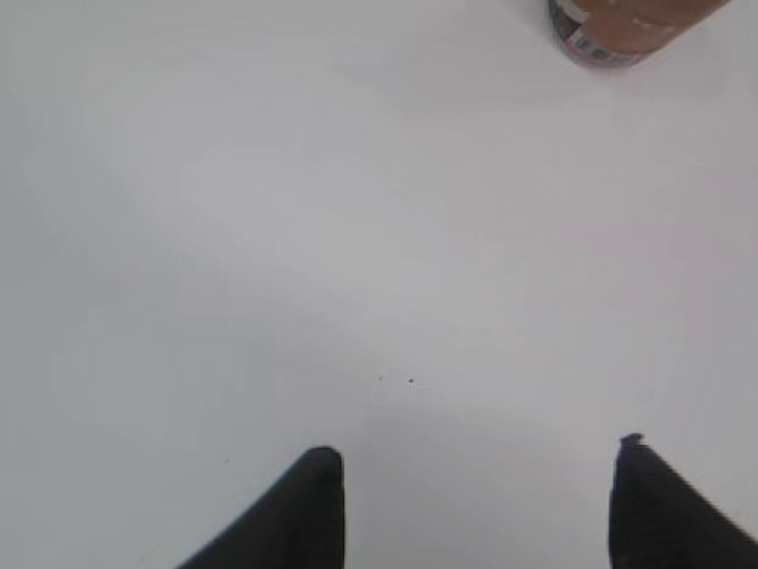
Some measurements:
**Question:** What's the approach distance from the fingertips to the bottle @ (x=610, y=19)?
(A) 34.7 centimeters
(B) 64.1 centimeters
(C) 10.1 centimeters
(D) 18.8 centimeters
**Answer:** (D) 18.8 centimeters

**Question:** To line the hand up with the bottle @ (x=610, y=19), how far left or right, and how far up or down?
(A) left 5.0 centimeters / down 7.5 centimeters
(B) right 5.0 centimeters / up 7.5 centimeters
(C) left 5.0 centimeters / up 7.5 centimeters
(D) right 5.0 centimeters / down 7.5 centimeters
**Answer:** (B) right 5.0 centimeters / up 7.5 centimeters

